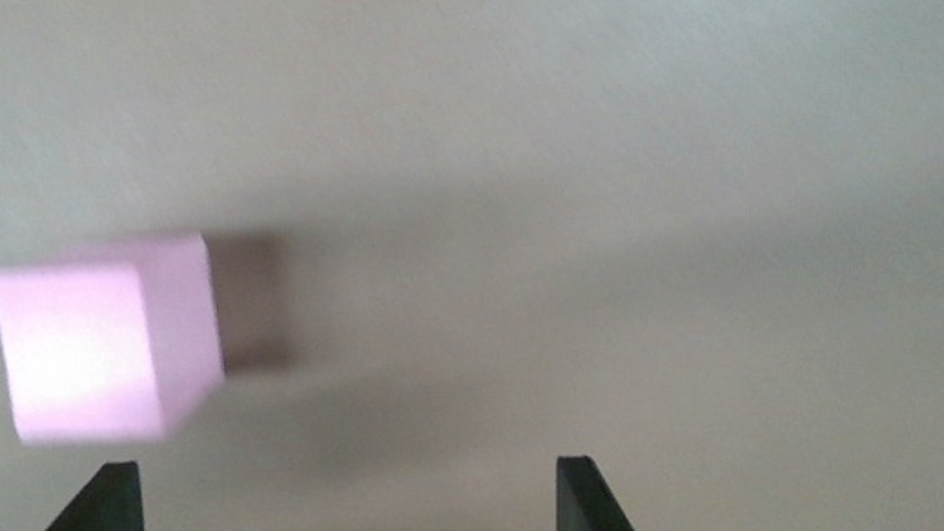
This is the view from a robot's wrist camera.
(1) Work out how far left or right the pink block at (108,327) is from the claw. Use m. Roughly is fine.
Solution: left 0.09
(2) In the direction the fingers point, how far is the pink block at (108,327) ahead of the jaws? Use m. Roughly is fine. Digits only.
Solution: 0.08
